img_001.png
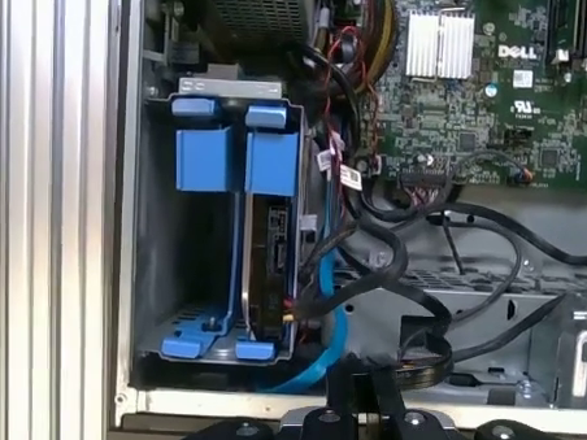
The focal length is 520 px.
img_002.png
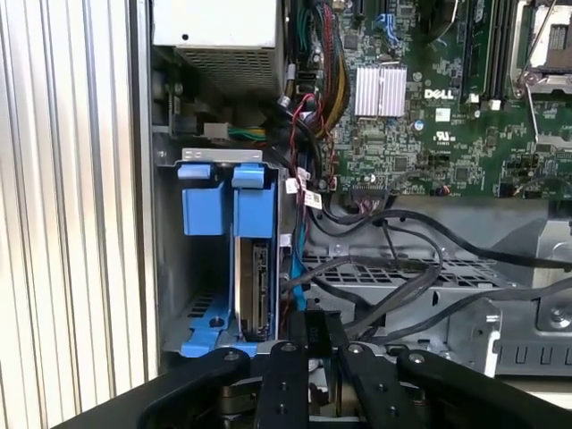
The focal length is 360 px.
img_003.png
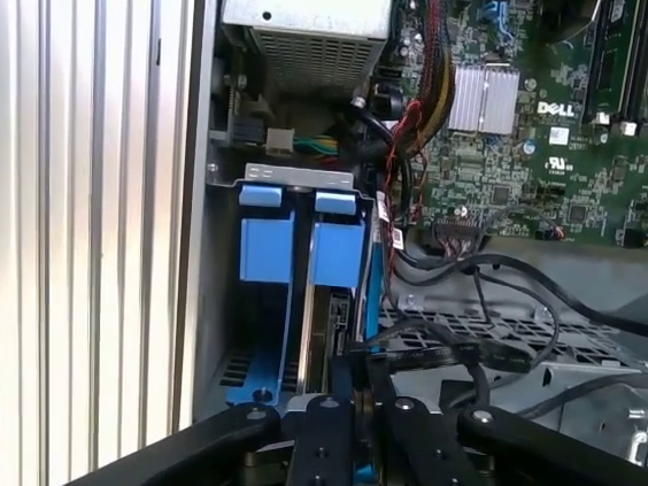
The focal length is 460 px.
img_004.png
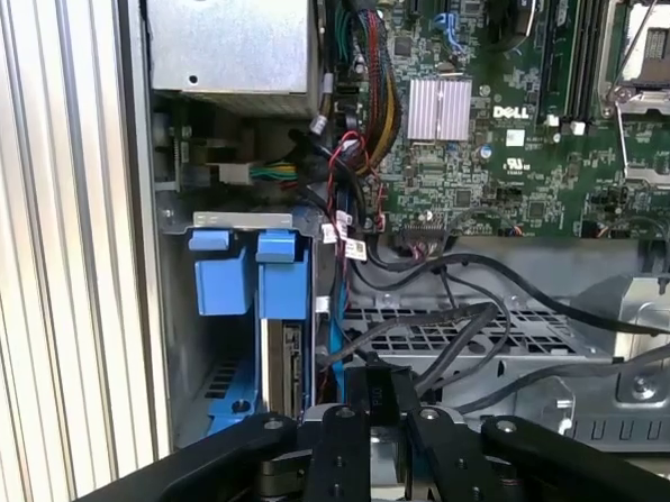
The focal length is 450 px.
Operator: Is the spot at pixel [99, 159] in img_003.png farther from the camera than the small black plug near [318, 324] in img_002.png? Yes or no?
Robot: yes
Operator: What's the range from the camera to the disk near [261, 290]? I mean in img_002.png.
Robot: ~0.204 meters
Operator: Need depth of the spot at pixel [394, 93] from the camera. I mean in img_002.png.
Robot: ~0.311 meters
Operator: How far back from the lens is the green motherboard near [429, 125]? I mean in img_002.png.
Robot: ~0.322 meters
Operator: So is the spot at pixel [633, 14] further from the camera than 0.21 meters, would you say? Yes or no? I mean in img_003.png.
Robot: yes
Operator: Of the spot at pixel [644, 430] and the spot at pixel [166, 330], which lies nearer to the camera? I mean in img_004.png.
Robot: the spot at pixel [166, 330]
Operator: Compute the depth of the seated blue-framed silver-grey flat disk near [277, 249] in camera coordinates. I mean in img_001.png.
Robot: ~0.225 meters
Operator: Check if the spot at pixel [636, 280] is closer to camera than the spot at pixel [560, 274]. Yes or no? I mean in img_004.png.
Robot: yes
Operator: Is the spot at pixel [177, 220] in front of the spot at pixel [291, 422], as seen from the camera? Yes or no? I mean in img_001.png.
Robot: no
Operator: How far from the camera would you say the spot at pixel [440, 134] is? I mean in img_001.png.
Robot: ~0.351 meters
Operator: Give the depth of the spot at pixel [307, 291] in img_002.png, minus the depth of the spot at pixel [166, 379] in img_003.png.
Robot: -0.089 meters
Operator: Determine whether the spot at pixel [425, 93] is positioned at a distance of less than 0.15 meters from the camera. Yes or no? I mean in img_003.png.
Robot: no
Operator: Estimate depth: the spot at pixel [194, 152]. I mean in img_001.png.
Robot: ~0.223 meters
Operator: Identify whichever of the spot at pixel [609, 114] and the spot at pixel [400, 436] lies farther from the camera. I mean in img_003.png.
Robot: the spot at pixel [609, 114]
